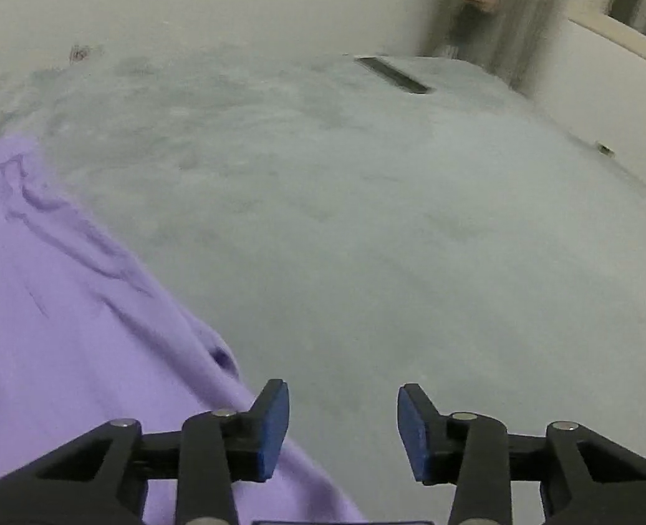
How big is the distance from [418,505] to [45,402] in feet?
0.619

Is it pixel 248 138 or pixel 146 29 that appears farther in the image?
pixel 146 29

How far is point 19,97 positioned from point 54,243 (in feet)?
0.895

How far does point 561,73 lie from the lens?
6.641ft

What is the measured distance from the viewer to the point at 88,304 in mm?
238

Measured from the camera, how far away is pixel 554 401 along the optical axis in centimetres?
28.7

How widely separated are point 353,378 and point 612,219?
63.2 centimetres

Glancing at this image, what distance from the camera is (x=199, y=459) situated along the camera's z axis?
0.252 ft

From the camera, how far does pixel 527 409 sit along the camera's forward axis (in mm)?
274

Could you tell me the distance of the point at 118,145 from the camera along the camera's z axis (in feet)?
1.296

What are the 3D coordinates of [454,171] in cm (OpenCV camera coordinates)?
(17.1, -11.9, 58.1)

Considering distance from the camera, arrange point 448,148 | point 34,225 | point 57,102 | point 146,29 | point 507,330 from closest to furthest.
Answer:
1. point 34,225
2. point 507,330
3. point 57,102
4. point 448,148
5. point 146,29

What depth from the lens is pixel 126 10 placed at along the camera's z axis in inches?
43.65

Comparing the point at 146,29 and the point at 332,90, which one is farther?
the point at 146,29

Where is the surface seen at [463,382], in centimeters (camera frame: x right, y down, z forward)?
(9.0, 7.7, 28.1)

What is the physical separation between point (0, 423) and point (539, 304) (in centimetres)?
40.6

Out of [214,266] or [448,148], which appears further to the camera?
[448,148]

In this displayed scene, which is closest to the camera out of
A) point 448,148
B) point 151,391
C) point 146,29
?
point 151,391

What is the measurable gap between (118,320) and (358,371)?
141 mm

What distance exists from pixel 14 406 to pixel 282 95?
538 millimetres

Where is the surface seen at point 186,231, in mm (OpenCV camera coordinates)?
(-100, -23, 327)

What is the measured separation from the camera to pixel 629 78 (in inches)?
70.98

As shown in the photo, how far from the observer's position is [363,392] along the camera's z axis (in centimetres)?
25.4
